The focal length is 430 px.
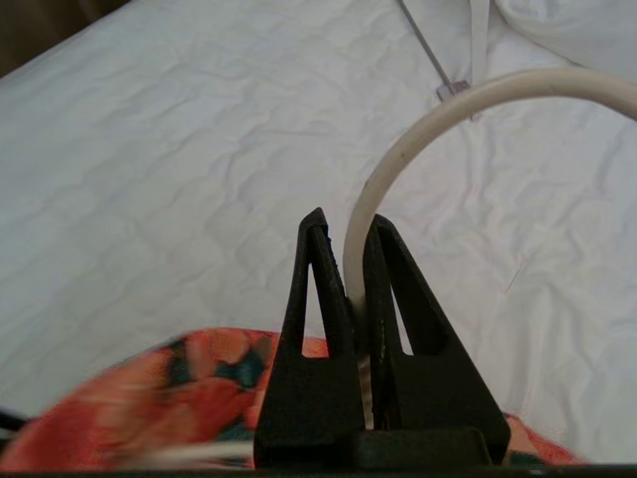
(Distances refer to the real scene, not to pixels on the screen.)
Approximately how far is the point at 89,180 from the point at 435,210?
19.60 inches

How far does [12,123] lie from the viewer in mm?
660

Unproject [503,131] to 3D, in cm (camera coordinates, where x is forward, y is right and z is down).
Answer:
(66.2, 28.6, -16.7)

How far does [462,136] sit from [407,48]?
0.208m

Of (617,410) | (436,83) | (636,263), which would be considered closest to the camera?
(617,410)

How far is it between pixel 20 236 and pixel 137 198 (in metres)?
0.162

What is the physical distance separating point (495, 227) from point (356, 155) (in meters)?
0.221

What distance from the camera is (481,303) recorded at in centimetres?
54.0

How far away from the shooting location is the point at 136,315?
525mm

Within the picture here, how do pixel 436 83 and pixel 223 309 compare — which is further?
pixel 436 83

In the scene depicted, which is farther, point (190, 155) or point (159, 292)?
point (190, 155)

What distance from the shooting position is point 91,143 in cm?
65.0

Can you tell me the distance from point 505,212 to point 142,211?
50.4 centimetres

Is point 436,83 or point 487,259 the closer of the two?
point 487,259

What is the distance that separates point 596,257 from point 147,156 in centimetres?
64.1

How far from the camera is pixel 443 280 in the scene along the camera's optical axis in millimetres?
554

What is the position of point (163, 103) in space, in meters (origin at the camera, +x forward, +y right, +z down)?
(0.688, -0.250, -0.219)

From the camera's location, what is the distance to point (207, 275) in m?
0.550

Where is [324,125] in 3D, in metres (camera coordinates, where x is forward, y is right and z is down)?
(0.668, 0.010, -0.176)

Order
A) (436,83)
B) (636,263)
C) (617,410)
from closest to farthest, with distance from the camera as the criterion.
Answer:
(617,410) < (636,263) < (436,83)

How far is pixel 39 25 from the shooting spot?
1294 mm

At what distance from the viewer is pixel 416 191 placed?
61.1cm

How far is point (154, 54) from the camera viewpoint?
29.06 inches
